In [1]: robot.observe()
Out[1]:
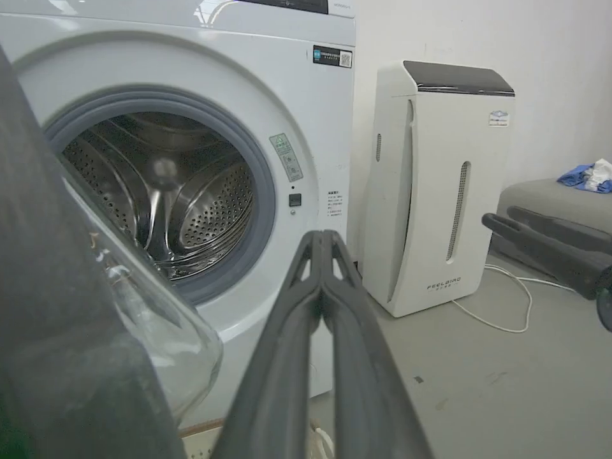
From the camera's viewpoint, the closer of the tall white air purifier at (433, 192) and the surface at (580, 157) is the tall white air purifier at (433, 192).
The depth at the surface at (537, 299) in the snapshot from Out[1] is 107.6 cm.
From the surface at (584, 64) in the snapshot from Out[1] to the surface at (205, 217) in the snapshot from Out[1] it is 168.2 cm.
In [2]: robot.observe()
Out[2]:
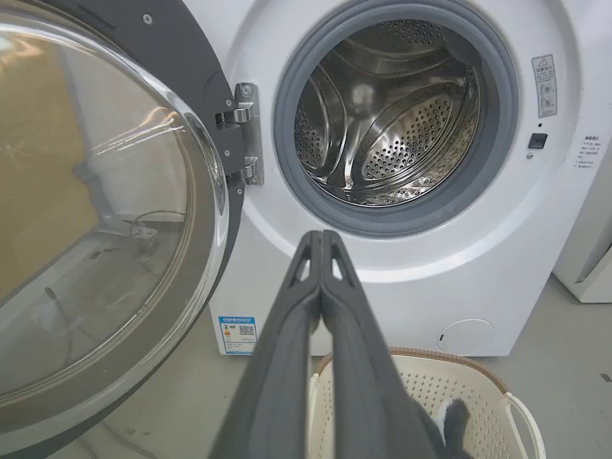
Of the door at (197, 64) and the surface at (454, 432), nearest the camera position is the door at (197, 64).
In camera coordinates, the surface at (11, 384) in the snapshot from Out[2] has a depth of 26.1 cm.
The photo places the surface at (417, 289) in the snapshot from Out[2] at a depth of 54.0 cm.
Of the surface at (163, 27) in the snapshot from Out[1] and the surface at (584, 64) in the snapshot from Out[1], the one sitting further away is the surface at (584, 64) in the snapshot from Out[1].
